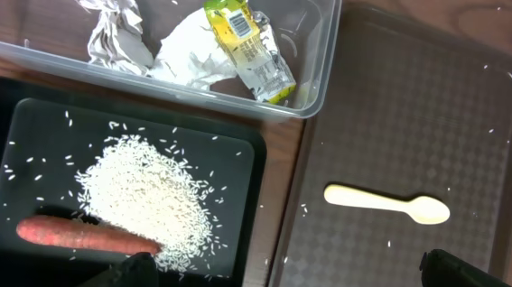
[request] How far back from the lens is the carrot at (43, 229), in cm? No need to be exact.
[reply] 28 centimeters.
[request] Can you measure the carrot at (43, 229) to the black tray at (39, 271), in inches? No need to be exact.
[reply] 2 inches.
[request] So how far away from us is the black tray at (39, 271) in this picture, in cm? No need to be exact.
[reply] 30 centimeters.
